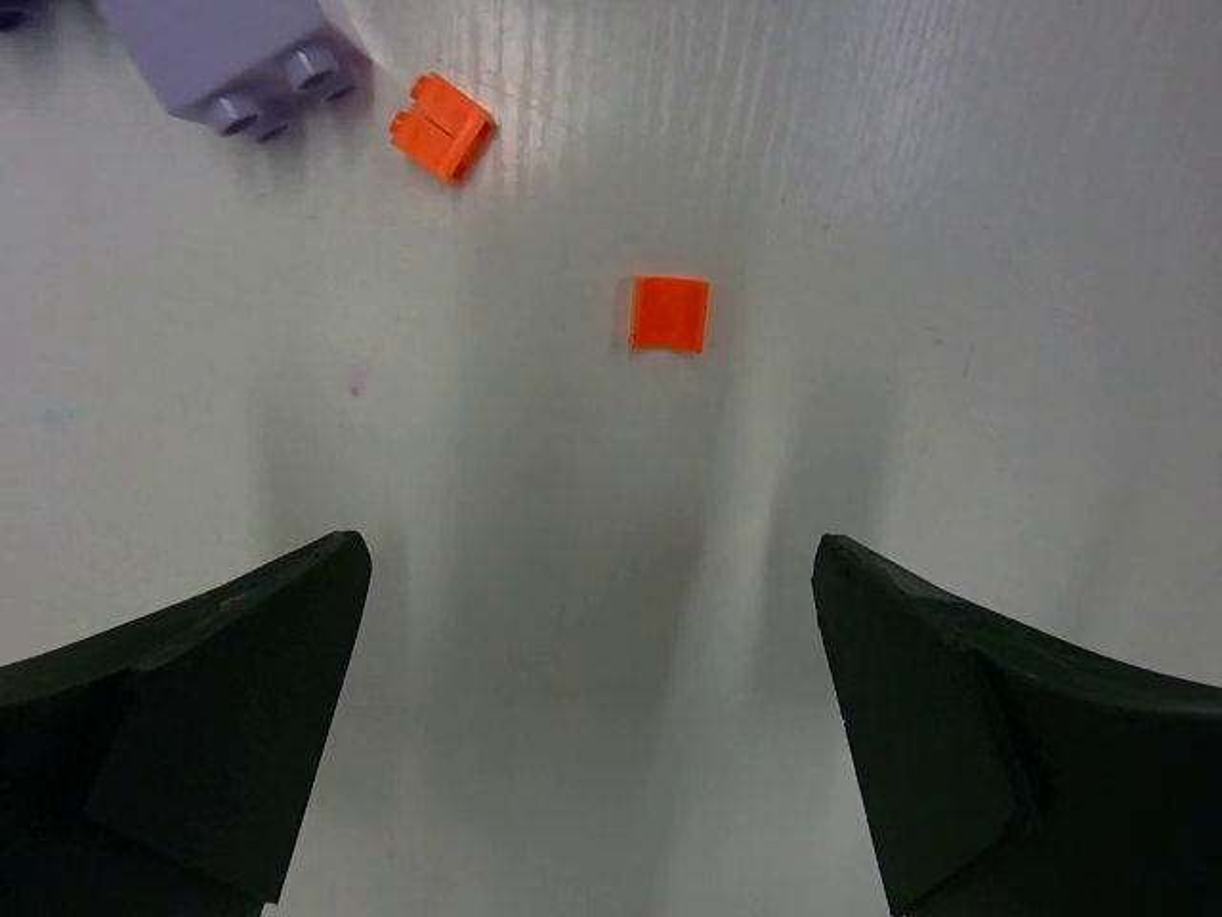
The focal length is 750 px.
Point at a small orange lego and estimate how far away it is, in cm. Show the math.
Location: (667, 314)
Edges: (630, 311), (706, 316)
Apparent size = sqrt((706 - 630)^2 + (316 - 311)^2) = 76 px
True size: about 1.7 cm
Depth = focal length * true size / apparent size = 750 * 1.7 / 76 = 16.8 cm
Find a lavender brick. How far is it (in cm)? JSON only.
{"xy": [239, 46], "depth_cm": 12.1}
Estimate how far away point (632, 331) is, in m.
0.17
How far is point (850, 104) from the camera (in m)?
0.16
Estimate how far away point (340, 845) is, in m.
0.21
